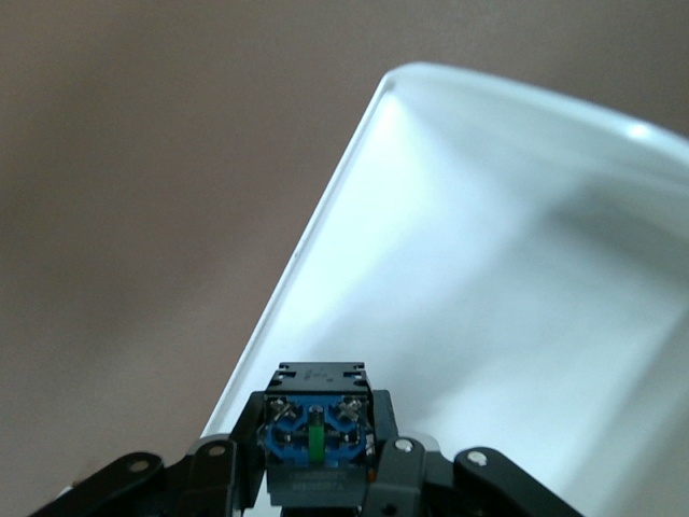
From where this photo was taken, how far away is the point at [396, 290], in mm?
That's 287 millimetres.

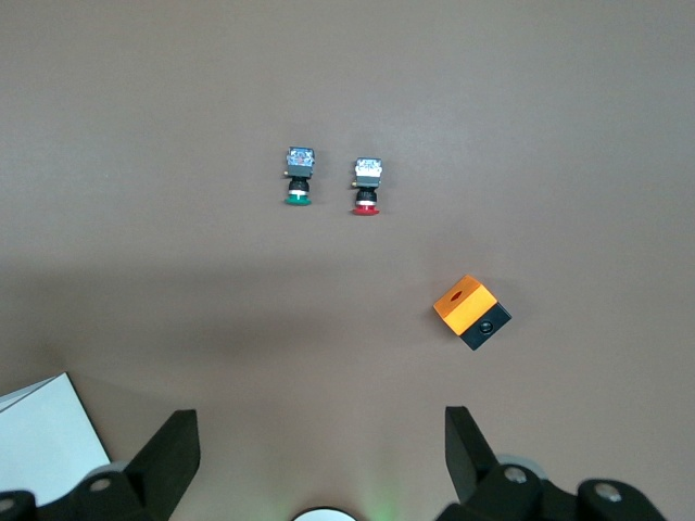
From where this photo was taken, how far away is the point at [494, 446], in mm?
That's 692 millimetres.

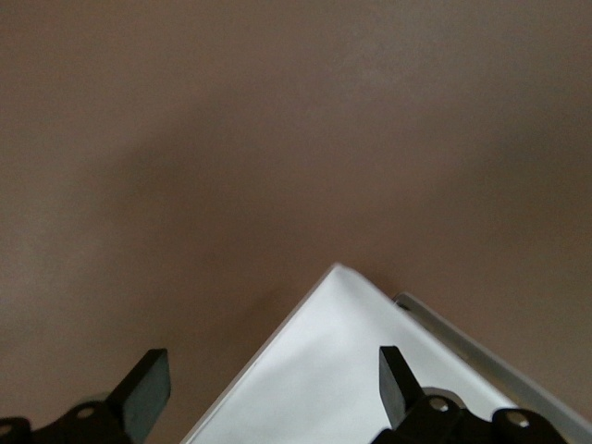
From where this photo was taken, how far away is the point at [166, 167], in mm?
That's 420 millimetres.

